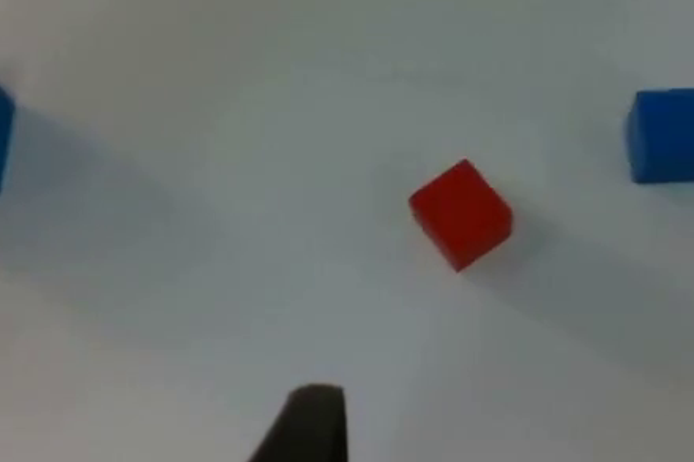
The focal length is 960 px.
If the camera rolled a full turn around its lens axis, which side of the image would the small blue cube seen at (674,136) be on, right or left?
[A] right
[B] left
A
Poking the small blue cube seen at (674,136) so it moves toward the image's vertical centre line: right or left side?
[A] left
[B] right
B
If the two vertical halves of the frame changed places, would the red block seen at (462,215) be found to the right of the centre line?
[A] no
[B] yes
A
